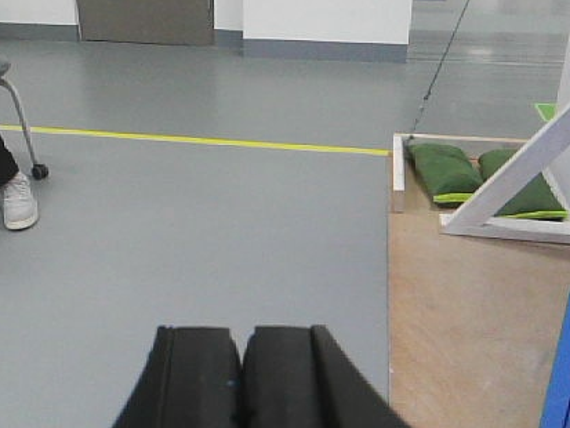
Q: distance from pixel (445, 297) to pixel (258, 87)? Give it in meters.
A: About 2.022 m.
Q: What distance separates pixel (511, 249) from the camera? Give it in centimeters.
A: About 201.7 cm.
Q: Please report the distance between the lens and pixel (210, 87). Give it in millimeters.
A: About 3528 mm.
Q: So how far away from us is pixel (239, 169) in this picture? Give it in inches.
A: About 100.4 in.
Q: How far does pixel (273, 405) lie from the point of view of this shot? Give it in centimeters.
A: About 9.5 cm.
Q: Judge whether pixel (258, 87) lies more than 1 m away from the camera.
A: Yes.
